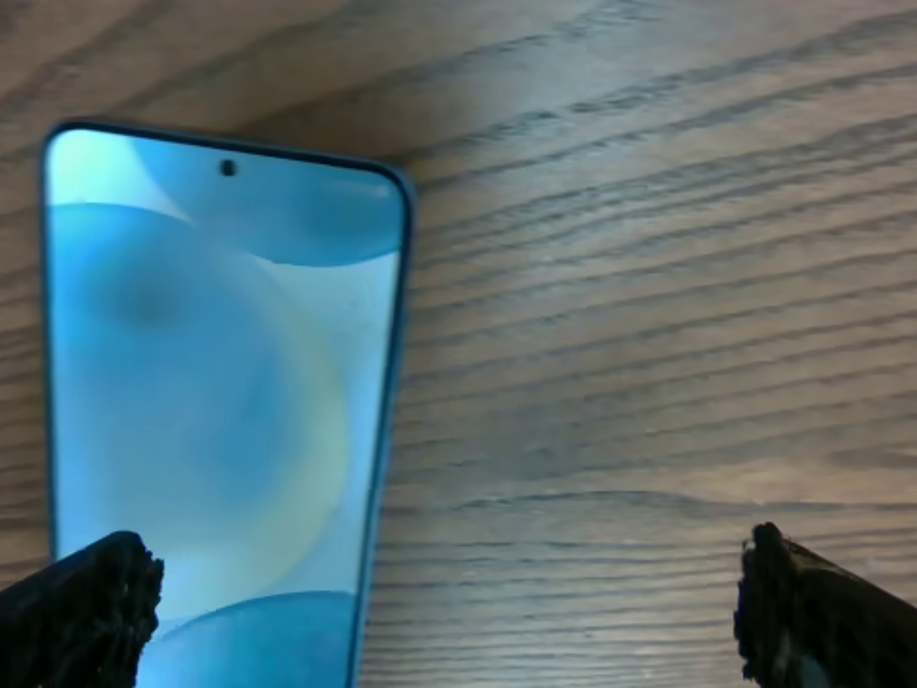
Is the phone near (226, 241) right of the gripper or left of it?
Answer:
Left.
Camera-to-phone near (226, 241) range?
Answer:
126 millimeters.
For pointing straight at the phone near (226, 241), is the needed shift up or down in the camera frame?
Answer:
Up.
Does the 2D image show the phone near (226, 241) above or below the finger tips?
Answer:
Above.
